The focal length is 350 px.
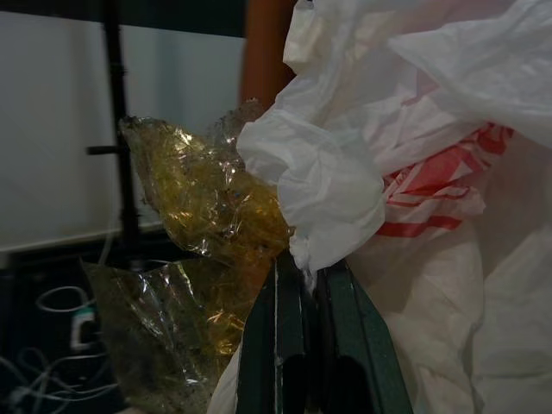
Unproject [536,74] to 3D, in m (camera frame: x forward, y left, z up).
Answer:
(0.081, -0.061, 0.031)

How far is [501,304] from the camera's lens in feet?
0.357

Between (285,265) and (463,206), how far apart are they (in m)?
0.054

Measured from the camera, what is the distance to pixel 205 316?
0.359 ft

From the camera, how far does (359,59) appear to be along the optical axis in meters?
0.099

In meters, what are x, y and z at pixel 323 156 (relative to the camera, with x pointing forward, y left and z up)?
(0.088, -0.012, 0.012)

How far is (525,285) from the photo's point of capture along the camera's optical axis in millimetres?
108

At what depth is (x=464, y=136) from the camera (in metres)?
0.091

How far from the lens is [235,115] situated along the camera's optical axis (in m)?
0.142

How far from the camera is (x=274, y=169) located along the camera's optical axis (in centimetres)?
9.5

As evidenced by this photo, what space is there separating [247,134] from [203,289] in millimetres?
52

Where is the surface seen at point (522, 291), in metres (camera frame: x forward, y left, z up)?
(0.108, -0.076, -0.026)

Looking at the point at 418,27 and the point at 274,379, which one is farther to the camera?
the point at 418,27

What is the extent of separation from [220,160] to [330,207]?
0.050 m

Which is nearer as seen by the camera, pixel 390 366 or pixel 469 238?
pixel 390 366

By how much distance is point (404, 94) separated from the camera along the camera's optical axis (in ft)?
0.312

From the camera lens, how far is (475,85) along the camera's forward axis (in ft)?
0.284

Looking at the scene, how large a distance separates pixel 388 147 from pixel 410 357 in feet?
0.190

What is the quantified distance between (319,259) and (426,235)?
3.7 cm

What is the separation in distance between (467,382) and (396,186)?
55mm
